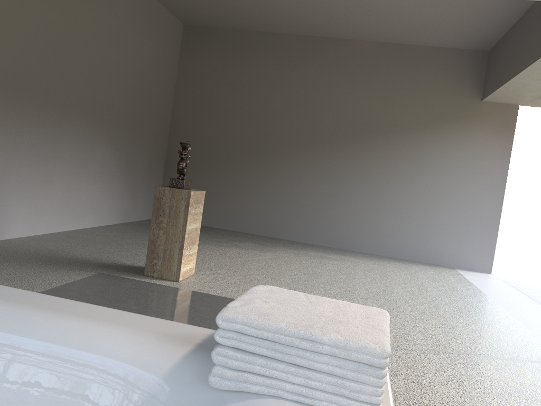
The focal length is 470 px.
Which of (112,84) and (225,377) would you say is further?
(112,84)

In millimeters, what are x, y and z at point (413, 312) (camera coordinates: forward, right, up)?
(3649, 1113, -890)

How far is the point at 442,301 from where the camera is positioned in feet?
13.9

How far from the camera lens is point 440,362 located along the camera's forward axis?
8.54 feet

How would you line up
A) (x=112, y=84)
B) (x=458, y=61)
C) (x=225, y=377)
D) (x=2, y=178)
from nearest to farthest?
(x=225, y=377) < (x=2, y=178) < (x=112, y=84) < (x=458, y=61)

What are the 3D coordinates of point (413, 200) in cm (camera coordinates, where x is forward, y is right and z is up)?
(659, 202, -3)

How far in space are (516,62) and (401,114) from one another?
1785 millimetres

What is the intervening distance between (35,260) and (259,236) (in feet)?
12.0

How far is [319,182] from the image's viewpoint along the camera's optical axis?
683 cm

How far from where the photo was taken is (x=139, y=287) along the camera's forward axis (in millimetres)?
3240

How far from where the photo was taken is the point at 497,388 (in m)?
2.35

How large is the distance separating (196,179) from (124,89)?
6.17 ft

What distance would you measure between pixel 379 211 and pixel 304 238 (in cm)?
115

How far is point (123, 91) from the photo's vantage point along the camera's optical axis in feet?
18.9

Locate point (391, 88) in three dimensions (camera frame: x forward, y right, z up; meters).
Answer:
(6.62, 1.71, 1.55)

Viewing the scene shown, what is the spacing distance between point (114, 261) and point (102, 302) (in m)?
1.14

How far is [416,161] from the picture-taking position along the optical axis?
6.57 m

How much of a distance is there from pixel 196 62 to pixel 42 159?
3332 millimetres

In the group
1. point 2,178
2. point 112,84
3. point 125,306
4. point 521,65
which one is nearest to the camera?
point 125,306

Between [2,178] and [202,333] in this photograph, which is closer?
[202,333]

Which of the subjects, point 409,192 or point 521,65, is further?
point 409,192

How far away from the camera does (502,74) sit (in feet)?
18.1

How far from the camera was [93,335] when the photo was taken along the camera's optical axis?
1.02 m
